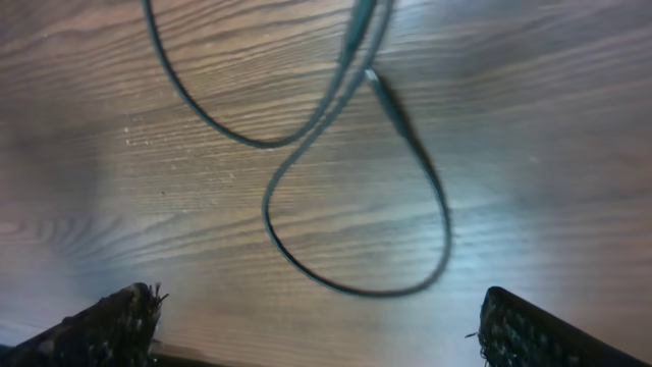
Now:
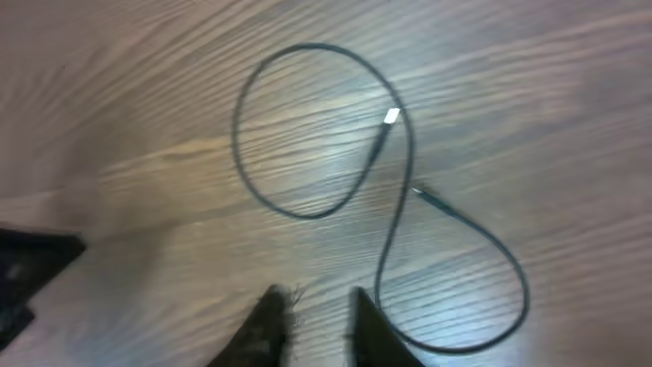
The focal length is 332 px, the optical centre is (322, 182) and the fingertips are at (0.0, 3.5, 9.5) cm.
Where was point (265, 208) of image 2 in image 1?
[196, 117]
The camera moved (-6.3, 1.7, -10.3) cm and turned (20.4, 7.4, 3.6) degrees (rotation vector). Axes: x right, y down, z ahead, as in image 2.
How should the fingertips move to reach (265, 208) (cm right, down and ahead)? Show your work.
Match in image 1: (196, 117)
Lens distortion: small
Without the rotation = (196, 117) rotated by (-20.4, -7.4, -3.6) degrees = (144, 246)
Shift in x = 144 − 265 = -121 px
Pixels from centre = 144 − 322 = -178 px
Depth = (focal length × move right − pixels from centre × move ahead) / shift = (332 × (-6.3) − (-178) × (-10.3)) / (-121) = (-2091.6 − 1833.4) / (-121) = -3925 / (-121) = 32.4 cm
Right of the camera = (x − centre x) × depth / focal length = (265 − 322) × 32.4 / 332 = -5.6 cm
Down from the camera = (y − centre y) × depth / focal length = (208 − 182) × 32.4 / 332 = 2.5 cm
From the fingertips = (right, down, depth) − fingertips = (-5.6, 2.5, 32.4) − (0.0, 3.5, 9.5) = (-5.6, -1.0, 22.9) cm
Is that point where the fingertips would close? no
